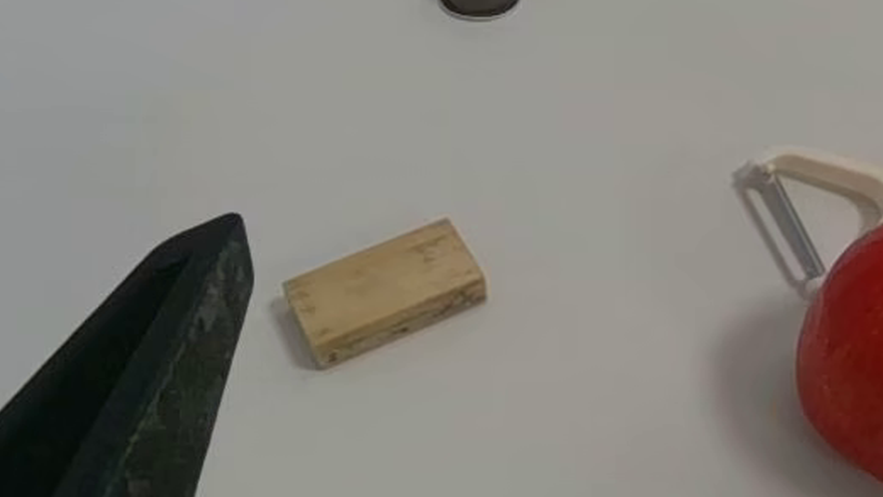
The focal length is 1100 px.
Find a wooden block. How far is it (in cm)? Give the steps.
Position in the image: (397, 285)
Edge pixels: (300, 327), (472, 256)
Span in pixels = sqrt((472 - 300)^2 + (327 - 256)^2) = 186 px
Physical span: about 6.0 cm
Distance from the camera = focal length * physical span / span in pixels = 1100 * 6.0 / 186 = 35.5 cm
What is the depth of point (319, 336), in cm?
34.2
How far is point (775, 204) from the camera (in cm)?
39.1
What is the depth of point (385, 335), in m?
0.353
